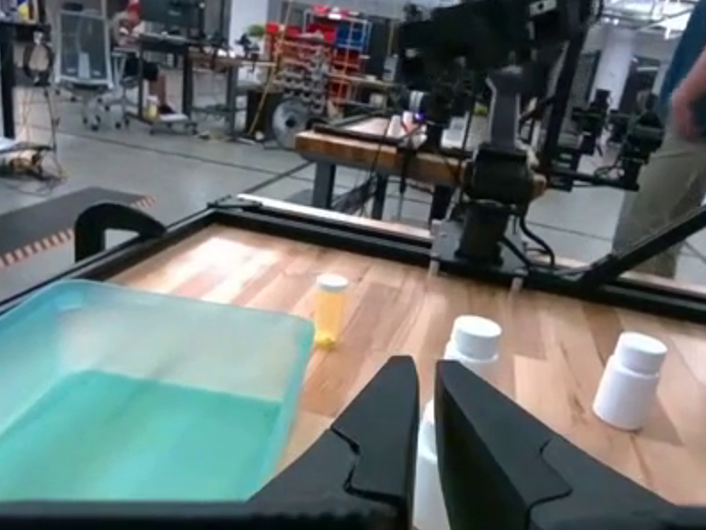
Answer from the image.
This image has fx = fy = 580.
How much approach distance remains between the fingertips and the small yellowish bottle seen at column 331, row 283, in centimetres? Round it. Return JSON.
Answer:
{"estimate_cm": 41}
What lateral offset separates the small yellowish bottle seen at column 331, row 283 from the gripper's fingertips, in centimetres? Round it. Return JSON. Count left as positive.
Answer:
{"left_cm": 5}
